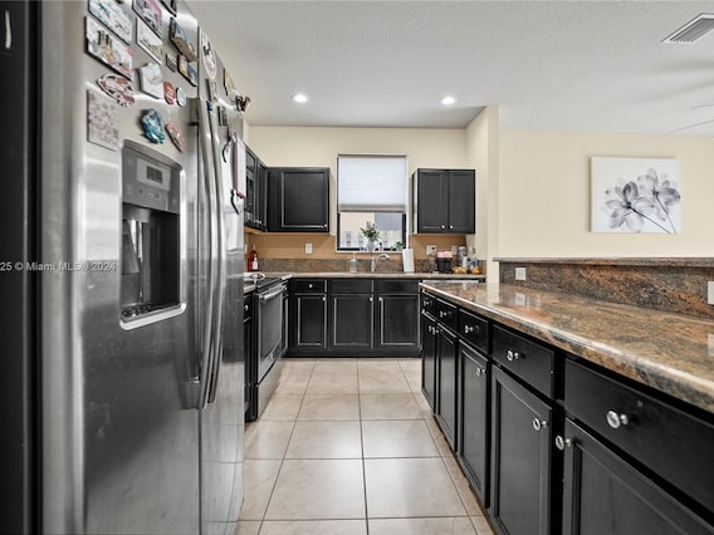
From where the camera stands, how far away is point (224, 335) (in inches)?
52.3

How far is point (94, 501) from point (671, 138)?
22.6 ft

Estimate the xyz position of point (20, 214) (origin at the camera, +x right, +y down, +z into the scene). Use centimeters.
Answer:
(-57, -9, 65)

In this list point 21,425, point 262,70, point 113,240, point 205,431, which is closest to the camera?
point 21,425

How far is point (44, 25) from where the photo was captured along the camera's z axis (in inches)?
25.8

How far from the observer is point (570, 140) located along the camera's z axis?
514 centimetres

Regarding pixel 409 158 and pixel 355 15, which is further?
pixel 409 158

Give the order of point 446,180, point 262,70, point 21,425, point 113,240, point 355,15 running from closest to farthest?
point 21,425
point 113,240
point 355,15
point 262,70
point 446,180

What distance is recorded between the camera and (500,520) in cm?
138

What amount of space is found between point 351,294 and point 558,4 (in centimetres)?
298

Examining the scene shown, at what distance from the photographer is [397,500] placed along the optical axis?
1764 mm

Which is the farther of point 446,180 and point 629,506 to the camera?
point 446,180

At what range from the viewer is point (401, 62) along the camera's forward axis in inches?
130

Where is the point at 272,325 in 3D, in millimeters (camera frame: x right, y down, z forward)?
(-691, 474, 3123)

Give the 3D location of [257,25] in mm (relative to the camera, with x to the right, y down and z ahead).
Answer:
(-732, -1773, 2810)

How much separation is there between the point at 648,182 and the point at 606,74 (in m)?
2.32

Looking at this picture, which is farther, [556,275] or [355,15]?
[355,15]

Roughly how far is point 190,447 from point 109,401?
41cm

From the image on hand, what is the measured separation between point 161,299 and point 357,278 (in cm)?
321

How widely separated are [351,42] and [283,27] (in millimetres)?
527

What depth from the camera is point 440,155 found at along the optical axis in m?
4.93

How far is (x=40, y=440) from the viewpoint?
0.66 m

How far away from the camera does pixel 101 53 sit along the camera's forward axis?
73cm
